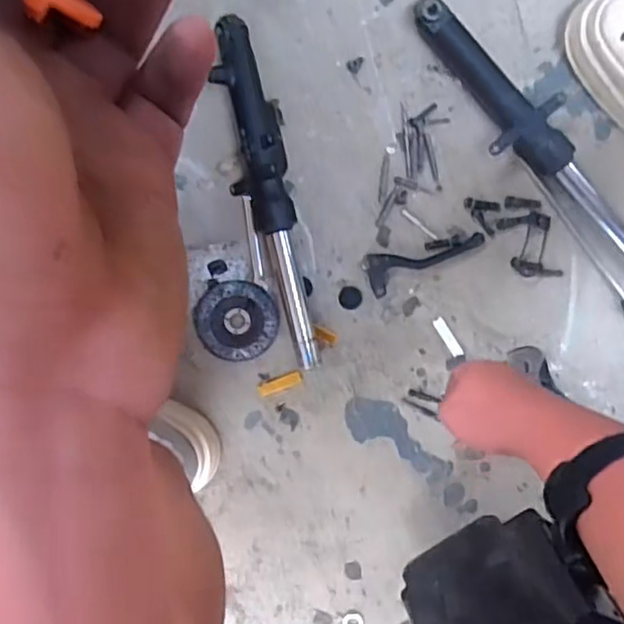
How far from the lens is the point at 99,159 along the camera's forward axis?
155mm

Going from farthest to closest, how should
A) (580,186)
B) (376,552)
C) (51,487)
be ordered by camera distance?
1. (376,552)
2. (580,186)
3. (51,487)

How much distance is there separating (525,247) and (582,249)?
62 mm

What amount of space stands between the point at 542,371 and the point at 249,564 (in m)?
0.389

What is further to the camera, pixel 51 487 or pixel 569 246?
pixel 569 246

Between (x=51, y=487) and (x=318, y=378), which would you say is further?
(x=318, y=378)

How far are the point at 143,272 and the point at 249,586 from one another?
0.659 m

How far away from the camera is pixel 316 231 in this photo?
2.235 ft

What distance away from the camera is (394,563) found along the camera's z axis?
0.706 meters

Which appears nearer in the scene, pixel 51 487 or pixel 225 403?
pixel 51 487

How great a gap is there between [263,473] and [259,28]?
18.83 inches

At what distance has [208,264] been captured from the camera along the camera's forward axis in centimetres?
69.0

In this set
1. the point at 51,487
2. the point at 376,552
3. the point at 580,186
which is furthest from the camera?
the point at 376,552

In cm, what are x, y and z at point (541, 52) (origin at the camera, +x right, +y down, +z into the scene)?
(23.8, -26.8, 65.7)

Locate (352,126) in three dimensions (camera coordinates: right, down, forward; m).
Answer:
(0.043, -0.197, 0.674)

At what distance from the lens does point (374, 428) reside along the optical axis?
69.5 centimetres

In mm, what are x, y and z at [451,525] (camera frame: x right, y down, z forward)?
(154, 236, 696)

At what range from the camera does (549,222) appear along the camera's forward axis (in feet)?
2.194

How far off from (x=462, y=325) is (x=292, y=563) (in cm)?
32.9

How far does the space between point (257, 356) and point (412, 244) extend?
20.7cm

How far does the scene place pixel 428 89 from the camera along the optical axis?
668 mm

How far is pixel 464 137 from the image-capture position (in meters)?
0.667

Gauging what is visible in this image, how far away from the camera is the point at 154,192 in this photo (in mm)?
165
